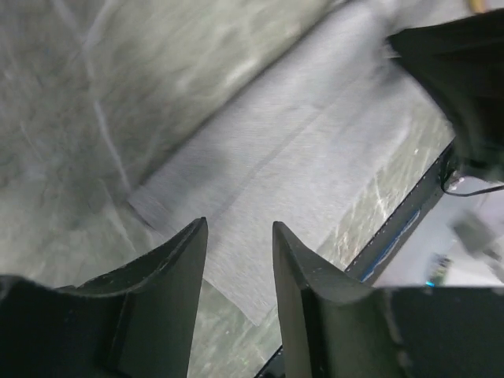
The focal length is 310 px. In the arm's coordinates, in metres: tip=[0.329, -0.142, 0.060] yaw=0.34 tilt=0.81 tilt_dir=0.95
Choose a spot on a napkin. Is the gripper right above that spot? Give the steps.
Napkin: pixel (299, 157)
Where the gripper would land: (189, 193)
Offset right in the image ≈ 0.096 m
Offset up in the image ≈ 0.000 m
Image right, in the arm's axes = (cos(yaw), sin(yaw)) = (cos(0.34), sin(0.34)) = (0.943, 0.333)
Image up, in the arm's axes = (-sin(yaw), cos(yaw)) = (-0.333, 0.943)
Move = offset right × image right + offset up × image up = 0.096 × (0.943, 0.333) + 0.000 × (-0.333, 0.943) = (0.091, 0.032) m
Goal = tip + move = (0.329, -0.142) + (0.091, 0.032) = (0.420, -0.110) m
Length of the move = √(0.091² + 0.032²) = 0.096 m
Lined up (within 0.02 m)? 0.096 ≥ 0.02, so no
